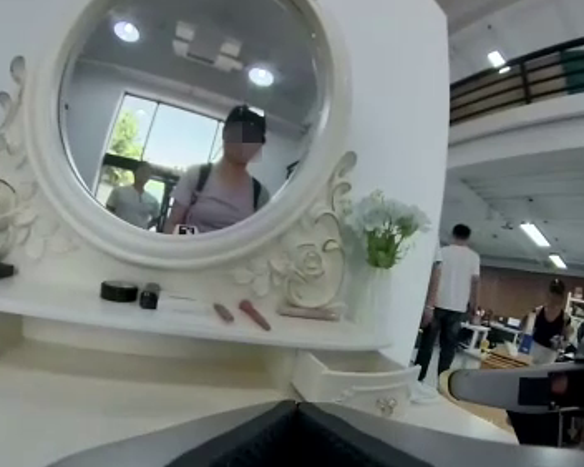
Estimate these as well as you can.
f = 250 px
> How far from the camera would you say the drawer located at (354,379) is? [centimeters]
23.7 cm
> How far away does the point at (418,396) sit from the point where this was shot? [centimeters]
33.8 cm
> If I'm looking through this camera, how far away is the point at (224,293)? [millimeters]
379 mm
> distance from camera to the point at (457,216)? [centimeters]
381.7 cm
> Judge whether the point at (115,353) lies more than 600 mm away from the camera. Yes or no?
no
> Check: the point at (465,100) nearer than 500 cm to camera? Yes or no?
yes
